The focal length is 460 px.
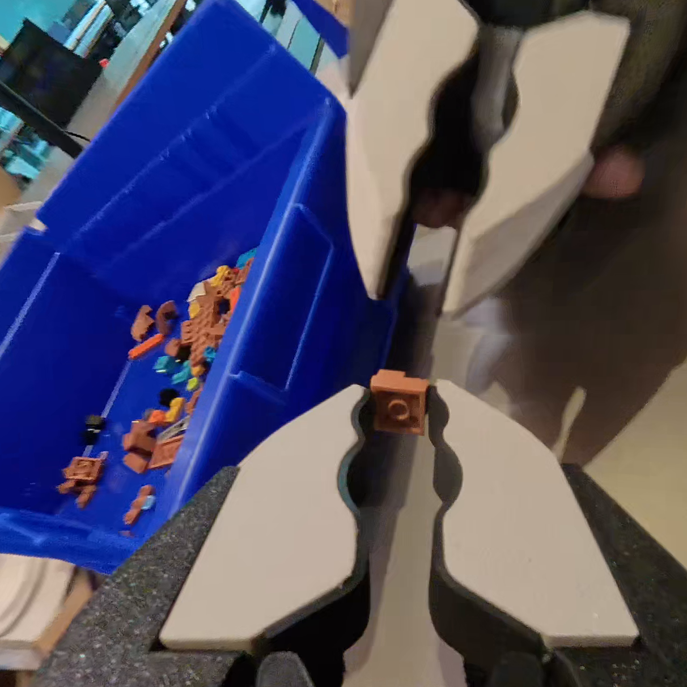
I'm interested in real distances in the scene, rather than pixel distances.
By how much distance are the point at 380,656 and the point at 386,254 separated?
16.0 centimetres

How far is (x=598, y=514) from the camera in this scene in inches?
2.86

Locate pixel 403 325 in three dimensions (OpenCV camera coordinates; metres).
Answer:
(0.037, -0.008, 0.273)

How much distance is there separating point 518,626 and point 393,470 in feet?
0.544

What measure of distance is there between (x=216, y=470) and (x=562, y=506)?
0.362ft

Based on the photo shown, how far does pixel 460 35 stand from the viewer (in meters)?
0.142

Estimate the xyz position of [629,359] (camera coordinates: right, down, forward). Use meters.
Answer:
(0.117, 0.007, 0.175)

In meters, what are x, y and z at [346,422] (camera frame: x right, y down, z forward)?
(0.001, 0.020, 0.107)

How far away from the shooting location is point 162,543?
0.077m

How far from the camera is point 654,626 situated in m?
0.053

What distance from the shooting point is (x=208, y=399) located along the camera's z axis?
0.525 feet

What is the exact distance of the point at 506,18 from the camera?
15.7cm

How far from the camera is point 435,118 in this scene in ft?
0.476

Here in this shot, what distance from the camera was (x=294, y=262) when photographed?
190 millimetres

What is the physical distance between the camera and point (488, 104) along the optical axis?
0.166 m
